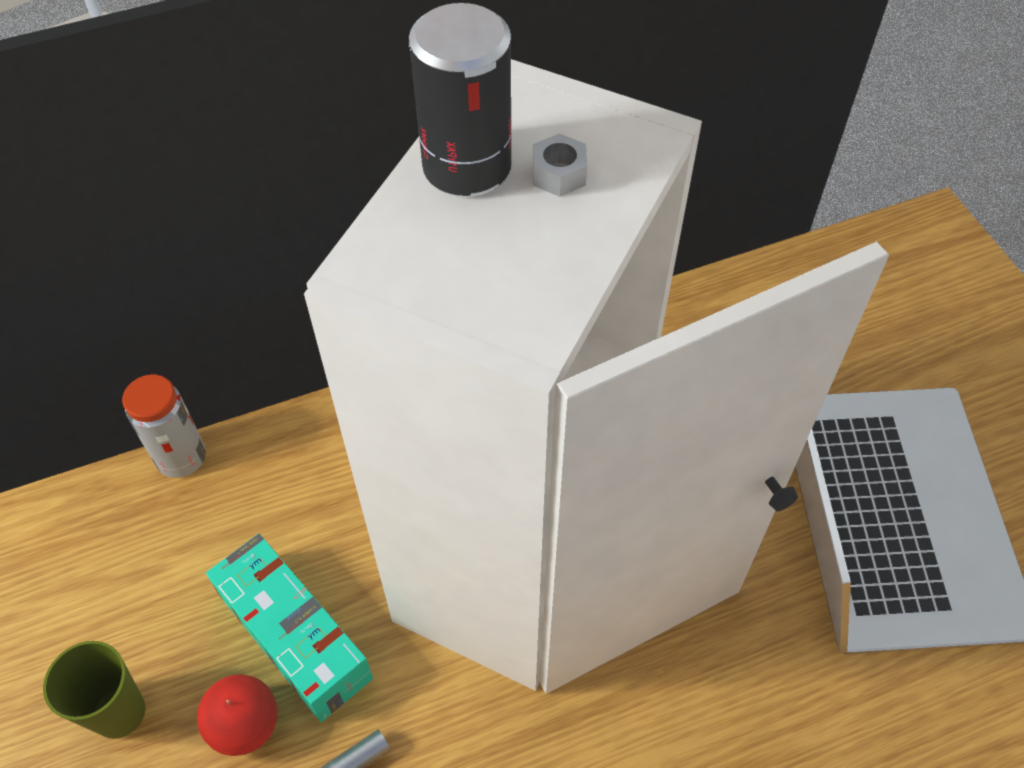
the box seen at 291,626 depth: 115.5 centimetres
farther one between the can seen at 463,97 and the cup seen at 92,687: the cup
dist the nut seen at 563,154 to the box seen at 291,626: 63.6 centimetres
the nut seen at 563,154 distance from lens: 78.2 centimetres
the surface at 412,430 depth value: 81.0 centimetres
the surface at 538,656 range from camera: 110.0 centimetres
